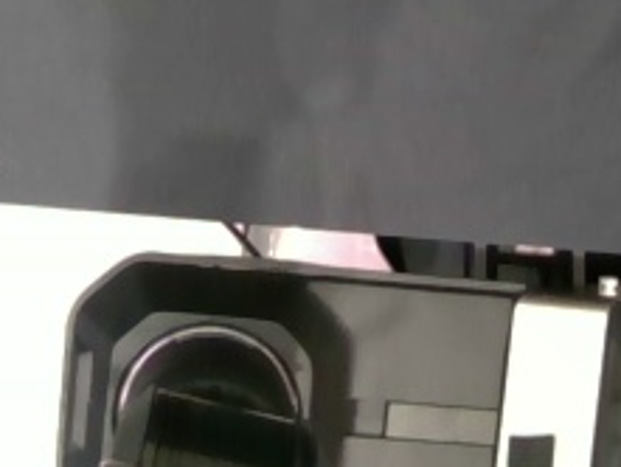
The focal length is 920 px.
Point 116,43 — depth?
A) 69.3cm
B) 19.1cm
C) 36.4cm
C
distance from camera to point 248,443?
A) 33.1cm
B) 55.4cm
A
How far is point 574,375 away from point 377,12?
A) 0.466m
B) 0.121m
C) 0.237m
C
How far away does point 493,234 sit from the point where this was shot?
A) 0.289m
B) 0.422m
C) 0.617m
B
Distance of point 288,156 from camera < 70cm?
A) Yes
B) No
A
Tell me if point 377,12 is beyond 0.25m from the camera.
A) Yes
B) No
A
